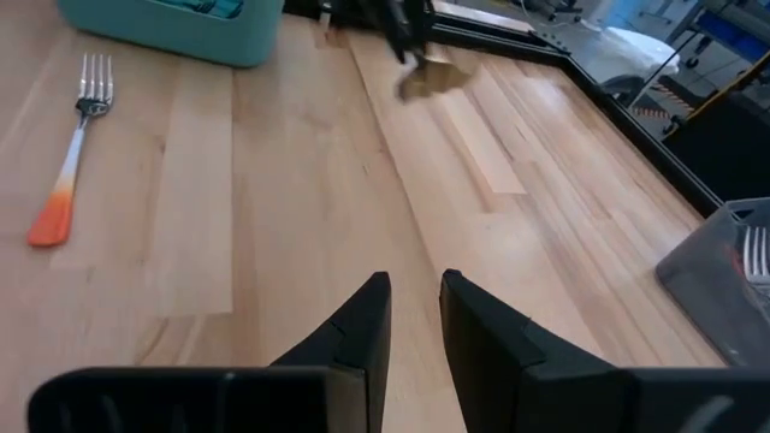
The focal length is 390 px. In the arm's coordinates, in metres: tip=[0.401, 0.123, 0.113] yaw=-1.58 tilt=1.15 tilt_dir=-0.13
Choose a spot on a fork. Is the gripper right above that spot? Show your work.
Fork: pixel (49, 232)
Spot straight below the gripper: (335, 424)
Gap right in the picture ~ -0.172 m
Gap up in the picture ~ 0.081 m
Picture right, in the arm's axes = (cos(yaw), sin(yaw)) = (cos(-1.58), sin(-1.58)) = (-0.009, -1.000)
Picture up, in the arm's axes = (-sin(yaw), cos(yaw)) = (1.000, -0.009)
Move = gap right * picture right + gap up * picture up = -0.172 * (-0.009, -1.000) + 0.081 * (1.000, -0.009) = (0.083, 0.171) m
Target = tip + move = (0.401, 0.123) + (0.083, 0.171) = (0.484, 0.294) m
Length of the move = sqrt(0.083**2 + 0.171**2) = 0.190 m
Lined up (within 0.02 m)? 0.190 >= 0.02, so no
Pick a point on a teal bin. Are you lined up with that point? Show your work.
Teal bin: pixel (231, 41)
Spot straight below the gripper: (335, 424)
Gap right in the picture ~ -0.130 m
Gap up in the picture ~ 0.293 m
Picture right, in the arm's axes = (cos(yaw), sin(yaw)) = (cos(-1.58), sin(-1.58)) = (-0.009, -1.000)
Picture up, in the arm's axes = (-sin(yaw), cos(yaw)) = (1.000, -0.009)
Move = gap right * picture right + gap up * picture up = -0.130 * (-0.009, -1.000) + 0.293 * (1.000, -0.009) = (0.294, 0.127) m
Target = tip + move = (0.401, 0.123) + (0.294, 0.127) = (0.695, 0.250) m
Length of the move = sqrt(0.294**2 + 0.127**2) = 0.320 m
Lined up (within 0.02 m)? 0.320 >= 0.02, so no
